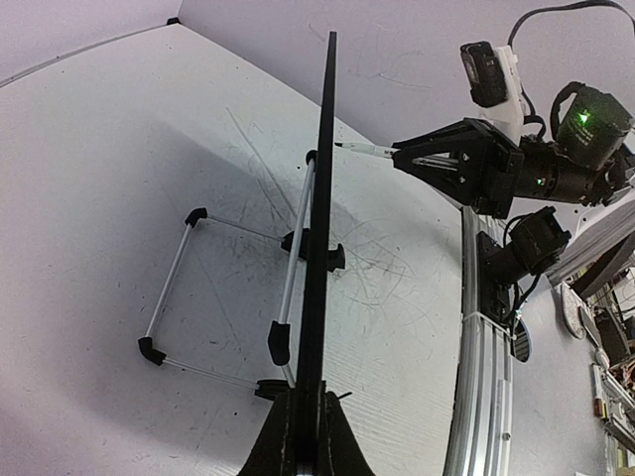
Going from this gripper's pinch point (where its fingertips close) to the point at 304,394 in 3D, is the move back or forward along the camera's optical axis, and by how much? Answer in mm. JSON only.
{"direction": "back", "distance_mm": 17}

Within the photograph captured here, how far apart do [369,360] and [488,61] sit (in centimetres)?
30.0

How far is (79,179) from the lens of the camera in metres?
0.29

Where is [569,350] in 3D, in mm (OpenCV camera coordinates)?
(561, 256, 548)

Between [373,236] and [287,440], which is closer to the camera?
[287,440]

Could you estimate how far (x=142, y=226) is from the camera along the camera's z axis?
0.30 meters

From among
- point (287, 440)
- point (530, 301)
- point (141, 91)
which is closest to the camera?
point (287, 440)

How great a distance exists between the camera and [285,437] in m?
0.07

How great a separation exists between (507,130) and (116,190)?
37.0cm

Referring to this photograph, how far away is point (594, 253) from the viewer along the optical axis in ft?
1.86

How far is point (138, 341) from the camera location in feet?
0.77

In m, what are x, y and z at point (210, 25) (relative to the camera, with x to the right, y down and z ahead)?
(-0.202, -0.426, 0.588)

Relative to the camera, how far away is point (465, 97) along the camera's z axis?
52.9 centimetres

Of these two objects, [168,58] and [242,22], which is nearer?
[168,58]

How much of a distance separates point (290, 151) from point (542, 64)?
18.32 inches

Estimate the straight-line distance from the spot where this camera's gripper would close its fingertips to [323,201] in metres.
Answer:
0.06

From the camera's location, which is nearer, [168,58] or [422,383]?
[422,383]

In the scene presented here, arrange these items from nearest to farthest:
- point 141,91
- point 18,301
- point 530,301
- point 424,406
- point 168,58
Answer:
point 18,301
point 424,406
point 141,91
point 168,58
point 530,301

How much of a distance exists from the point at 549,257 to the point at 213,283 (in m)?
0.45

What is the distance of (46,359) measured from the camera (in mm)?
188

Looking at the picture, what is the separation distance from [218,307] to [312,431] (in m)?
0.23

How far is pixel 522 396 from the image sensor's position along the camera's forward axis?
0.40 meters

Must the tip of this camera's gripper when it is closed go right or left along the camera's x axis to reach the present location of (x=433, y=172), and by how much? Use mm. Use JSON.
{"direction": "right", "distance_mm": 110}

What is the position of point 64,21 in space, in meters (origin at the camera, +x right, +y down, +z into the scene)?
(-0.375, -0.323, 0.353)

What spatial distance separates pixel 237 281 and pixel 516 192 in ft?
0.89

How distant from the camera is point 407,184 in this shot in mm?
577

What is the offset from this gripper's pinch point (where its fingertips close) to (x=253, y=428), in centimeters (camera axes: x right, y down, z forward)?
(-4.5, 10.6, 14.4)
